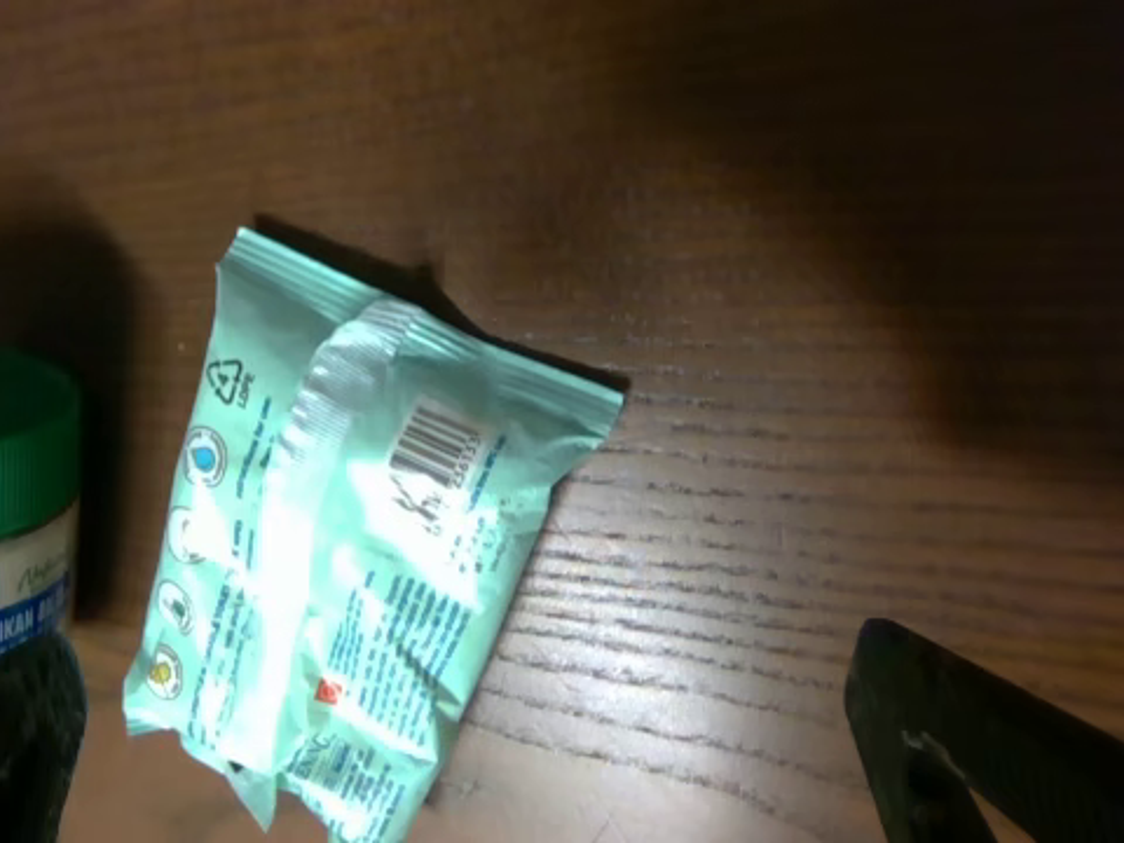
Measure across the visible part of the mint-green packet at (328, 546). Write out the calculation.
Real size ≈ 7.4 cm
Edge pixels: (177, 472), (497, 629)
Apparent size = √((497 - 177)² + (629 - 472)²) = 356 px
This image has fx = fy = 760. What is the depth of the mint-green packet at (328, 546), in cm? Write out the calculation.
Distance from the camera = focal length × real size / apparent size = 760 × 7.4 / 356 = 15.8 cm
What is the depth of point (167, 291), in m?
0.176
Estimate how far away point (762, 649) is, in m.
0.144
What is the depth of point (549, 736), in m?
0.167
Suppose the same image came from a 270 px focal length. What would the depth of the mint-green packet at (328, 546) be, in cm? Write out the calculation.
Distance from the camera = focal length × real size / apparent size = 270 × 7.4 / 356 = 5.6 cm
